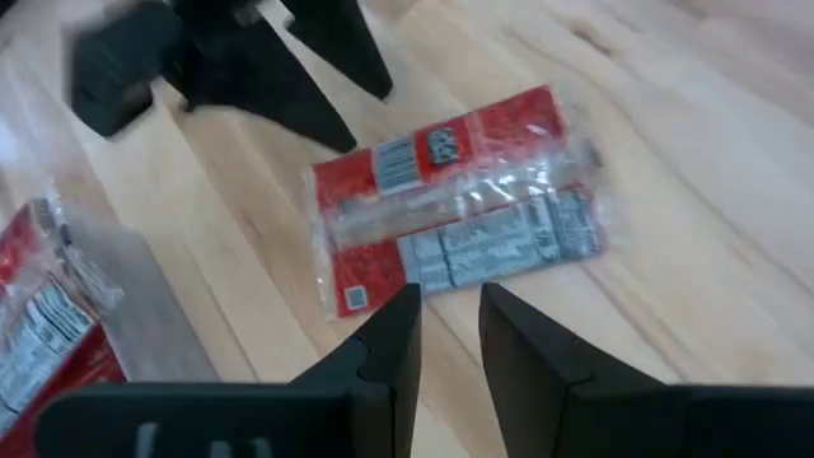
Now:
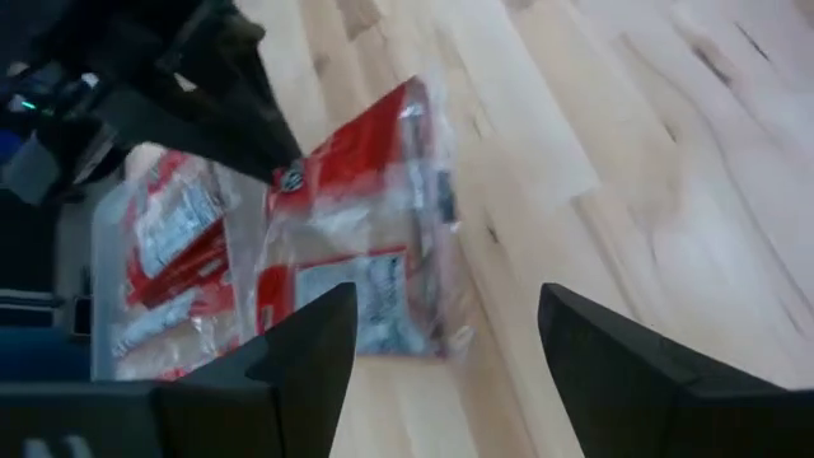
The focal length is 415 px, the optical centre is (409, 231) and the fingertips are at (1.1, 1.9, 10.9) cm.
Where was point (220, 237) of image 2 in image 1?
[101, 348]
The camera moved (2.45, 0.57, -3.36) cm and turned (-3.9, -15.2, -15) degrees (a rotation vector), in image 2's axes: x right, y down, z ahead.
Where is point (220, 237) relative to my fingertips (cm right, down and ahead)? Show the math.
In image 1: (101, 348)
Lens distortion: small, but the parallax is too slight for a reliable depth
Depth by eye ≈ 32.1 cm
Right of the camera = (x - centre x) · depth / focal length = (220 - 409) · 32.1 / 415 = -14.6 cm
Down from the camera = (y - centre y) · depth / focal length = (237 - 231) · 32.1 / 415 = 0.5 cm
From the fingertips = (right, down, depth) - fingertips = (-14.6, 0.5, 32.1) - (1.1, 1.9, 10.9) = (-15.7, -1.4, 21.2) cm
Would closing now pinch that exact spot? no
